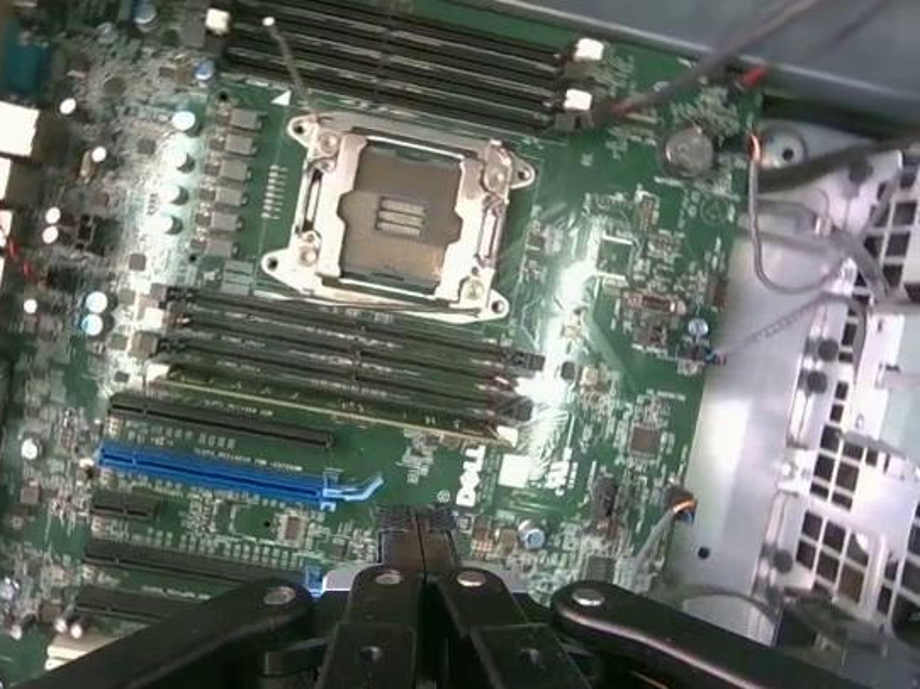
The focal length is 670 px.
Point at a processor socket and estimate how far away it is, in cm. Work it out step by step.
Pixel: (401, 209)
Edges: (298, 199), (499, 239)
Apparent span = √((499 − 298)² + (239 − 199)²) = 205 px
Actual span ≈ 8.3 cm
Depth = focal length × actual span / apparent span = 670 × 8.3 / 205 = 27.1 cm
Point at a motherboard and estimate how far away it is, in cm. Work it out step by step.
Pixel: (336, 274)
Edges: (5, 305), (694, 429)
Apparent span = √((694 − 5)² + (429 − 305)²) = 700 px
Actual span ≈ 29.2 cm
Depth = focal length × actual span / apparent span = 670 × 29.2 / 700 = 27.9 cm
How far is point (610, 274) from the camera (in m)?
0.282
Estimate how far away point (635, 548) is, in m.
0.287
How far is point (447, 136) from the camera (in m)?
0.274
